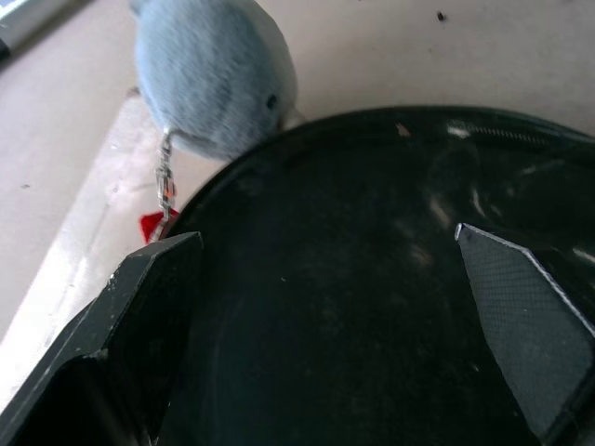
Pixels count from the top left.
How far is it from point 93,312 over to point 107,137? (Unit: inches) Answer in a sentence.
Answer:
In the real scene, point 93,312 and point 107,137 are separated by 7.7 inches, point to point.
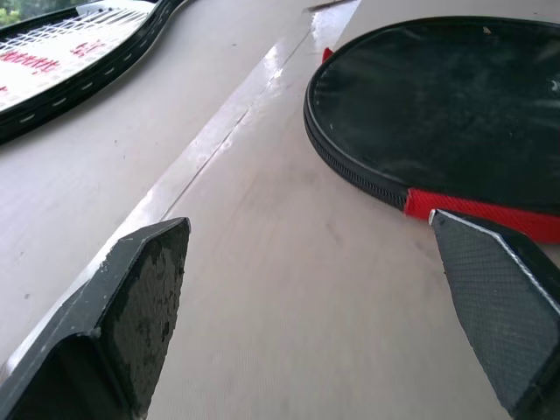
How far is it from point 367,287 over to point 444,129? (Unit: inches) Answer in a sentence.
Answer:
In the real scene, point 367,287 and point 444,129 are separated by 3.8 inches, point to point.
